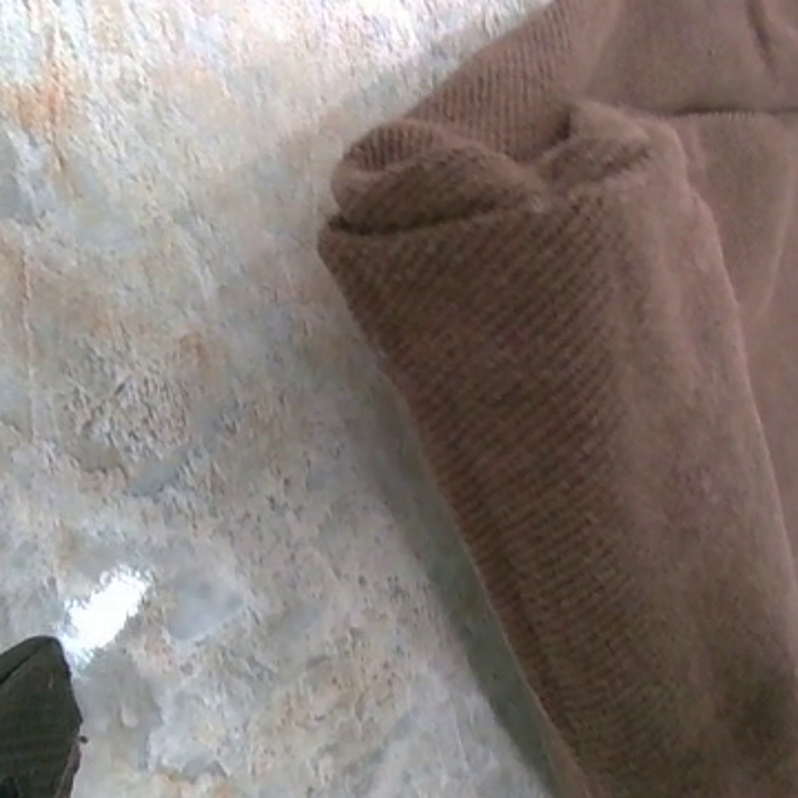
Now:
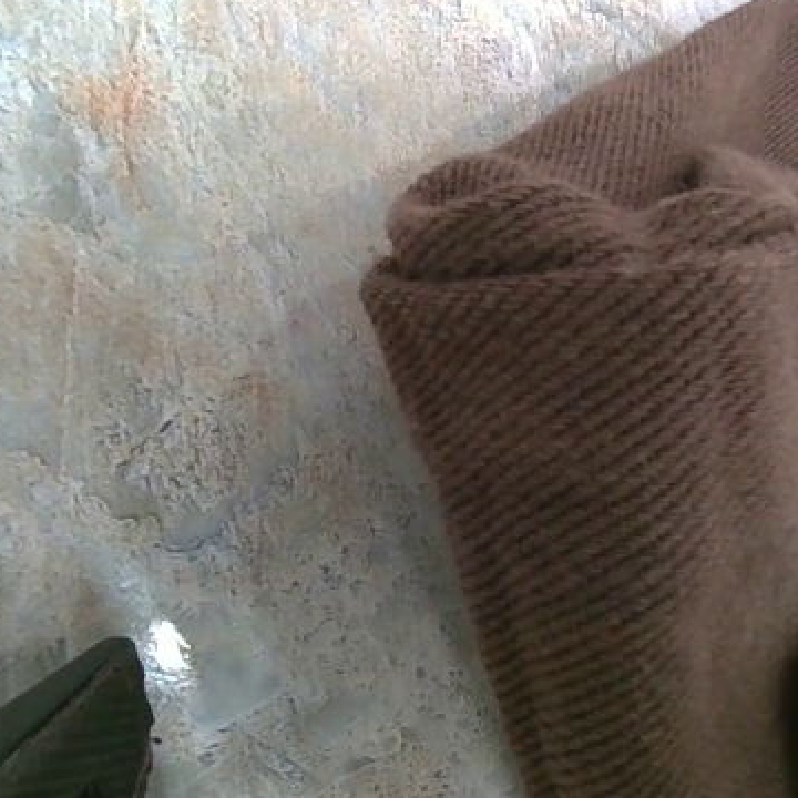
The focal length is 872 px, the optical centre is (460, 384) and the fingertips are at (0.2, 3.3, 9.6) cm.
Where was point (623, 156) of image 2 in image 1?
[517, 114]
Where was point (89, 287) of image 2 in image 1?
[38, 272]
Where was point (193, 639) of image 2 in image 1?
[164, 569]
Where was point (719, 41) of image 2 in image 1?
[579, 5]
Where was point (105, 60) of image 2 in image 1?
[27, 68]
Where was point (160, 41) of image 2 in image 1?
[74, 45]
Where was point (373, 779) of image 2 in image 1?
[331, 673]
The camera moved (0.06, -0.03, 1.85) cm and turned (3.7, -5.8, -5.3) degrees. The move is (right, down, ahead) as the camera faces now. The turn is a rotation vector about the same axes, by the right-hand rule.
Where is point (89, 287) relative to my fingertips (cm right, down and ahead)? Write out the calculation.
In image 1: (38, 272)
Lens distortion: small
With the camera's turn undone = (38, 272) rotated by (-3.7, 5.8, 5.3) degrees = (154, 300)
Disparity in x = 154 - 89 = 65 px
Pixels from centre = 154 - 460 = -306 px
Depth = (focal length * move right - pixels from centre * move ahead) / disparity = (872 * 0.06 - (-306) * 1.85) / 65 = (52.32 - (-566.1)) / 65 = 618.42 / 65 = 9.5 cm
Right of the camera = (x - centre x) * depth / focal length = (89 - 460) * 9.5 / 872 = -4.0 cm
Down from the camera = (y - centre y) * depth / focal length = (287 - 384) * 9.5 / 872 = -1.1 cm
Offset = (right, down, depth) - fingertips = (-4.0, -1.1, 9.5) - (0.2, 3.3, 9.6) = (-4.2, -4.4, -0.1) cm
Between the fingers? no
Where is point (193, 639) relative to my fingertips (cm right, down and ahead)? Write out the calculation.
In image 1: (164, 569)
Lens distortion: small
With the camera's turn undone = (164, 569) rotated by (-3.7, 5.8, 5.3) degrees = (238, 598)
Disparity in x = 238 - 193 = 45 px
Pixels from centre = 238 - 460 = -222 px
Depth = (focal length * move right - pixels from centre * move ahead) / disparity = (872 * 0.06 - (-222) * 1.85) / 45 = (52.32 - (-410.7)) / 45 = 463.02 / 45 = 10.3 cm
Right of the camera = (x - centre x) * depth / focal length = (193 - 460) * 10.3 / 872 = -3.2 cm
Down from the camera = (y - centre y) * depth / focal length = (639 - 384) * 10.3 / 872 = 3.0 cm
Offset = (right, down, depth) - fingertips = (-3.2, 3.0, 10.3) - (0.2, 3.3, 9.6) = (-3.4, -0.3, 0.7) cm
Between the fingers? maybe
